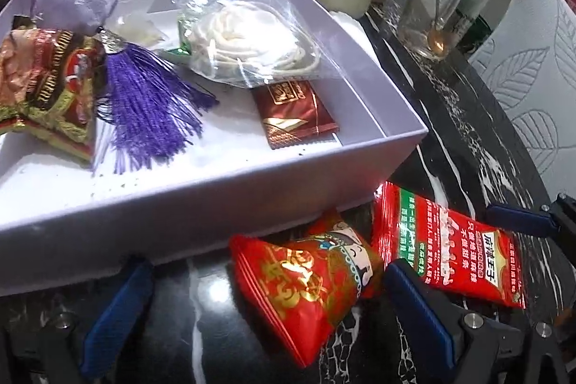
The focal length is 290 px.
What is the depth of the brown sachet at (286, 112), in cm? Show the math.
True size ≈ 3.8 cm
Edge pixels: (261, 121), (321, 102)
Apparent size = √((321 - 261)² + (121 - 102)²) = 63 px
Depth = focal length × true size / apparent size = 290 × 3.8 / 63 = 17.5 cm
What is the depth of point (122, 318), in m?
0.079
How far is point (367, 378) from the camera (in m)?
0.104
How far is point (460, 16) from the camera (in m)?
0.218
